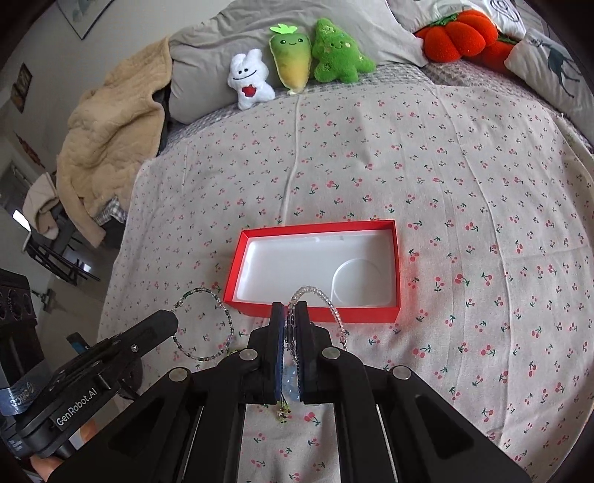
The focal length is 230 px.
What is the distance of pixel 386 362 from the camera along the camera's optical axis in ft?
0.644

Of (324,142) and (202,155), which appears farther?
(202,155)

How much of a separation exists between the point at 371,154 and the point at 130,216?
0.715m

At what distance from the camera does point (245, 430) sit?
0.196m

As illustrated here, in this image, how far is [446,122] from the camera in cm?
28.5

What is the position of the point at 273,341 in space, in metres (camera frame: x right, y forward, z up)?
(-0.007, 0.085, -0.036)

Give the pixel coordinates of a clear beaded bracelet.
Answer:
[326, 301]

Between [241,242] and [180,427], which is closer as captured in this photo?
[180,427]

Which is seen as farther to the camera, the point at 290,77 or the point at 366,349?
the point at 290,77

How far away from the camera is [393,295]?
192mm

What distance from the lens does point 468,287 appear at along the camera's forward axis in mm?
189

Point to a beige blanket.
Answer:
[107,138]

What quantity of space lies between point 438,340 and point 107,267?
1840 millimetres

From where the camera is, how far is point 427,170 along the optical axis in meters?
0.281

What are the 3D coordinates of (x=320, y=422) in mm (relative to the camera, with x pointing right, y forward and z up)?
(31, 184, -177)

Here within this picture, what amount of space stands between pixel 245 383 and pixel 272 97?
0.670 m

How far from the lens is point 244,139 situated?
1.454 ft

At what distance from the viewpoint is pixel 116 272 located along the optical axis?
521 millimetres

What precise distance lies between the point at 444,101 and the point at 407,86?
8.8cm
